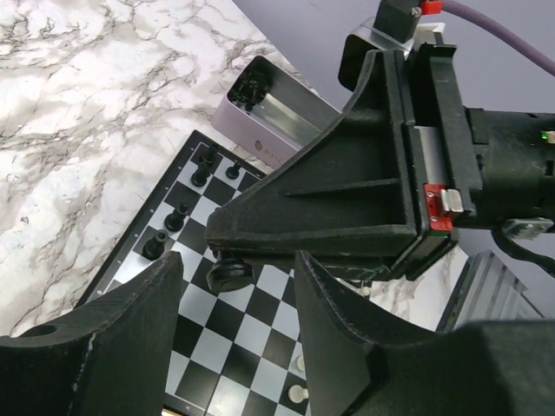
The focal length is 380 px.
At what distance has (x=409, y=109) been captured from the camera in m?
0.165

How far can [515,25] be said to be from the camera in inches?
18.19

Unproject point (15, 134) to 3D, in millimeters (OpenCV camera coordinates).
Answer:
(-262, -74, 358)

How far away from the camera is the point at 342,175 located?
0.548ft

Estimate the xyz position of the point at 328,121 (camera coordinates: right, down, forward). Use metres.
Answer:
(0.075, -0.128, 0.564)

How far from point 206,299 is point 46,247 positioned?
15.5 cm

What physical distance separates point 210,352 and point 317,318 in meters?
0.282

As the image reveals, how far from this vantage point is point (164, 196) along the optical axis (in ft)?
1.281

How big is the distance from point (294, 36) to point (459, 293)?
482mm

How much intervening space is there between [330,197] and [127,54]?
1.375 ft

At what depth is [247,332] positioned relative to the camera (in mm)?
371

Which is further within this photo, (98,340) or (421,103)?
(421,103)

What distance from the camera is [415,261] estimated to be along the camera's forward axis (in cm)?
16.5

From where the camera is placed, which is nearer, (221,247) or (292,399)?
(221,247)

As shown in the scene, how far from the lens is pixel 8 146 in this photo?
350 millimetres

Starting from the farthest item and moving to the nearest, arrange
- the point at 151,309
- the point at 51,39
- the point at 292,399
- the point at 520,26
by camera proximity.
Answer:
the point at 520,26, the point at 51,39, the point at 292,399, the point at 151,309

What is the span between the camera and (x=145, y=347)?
9.2 cm

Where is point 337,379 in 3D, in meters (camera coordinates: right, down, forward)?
(0.012, 0.034, 0.074)

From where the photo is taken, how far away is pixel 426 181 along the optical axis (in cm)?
14.7

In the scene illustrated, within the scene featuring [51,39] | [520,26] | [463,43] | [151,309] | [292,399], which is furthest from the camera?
[463,43]

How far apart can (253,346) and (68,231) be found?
210mm

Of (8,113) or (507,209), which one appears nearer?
(507,209)

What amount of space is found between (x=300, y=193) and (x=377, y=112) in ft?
0.170
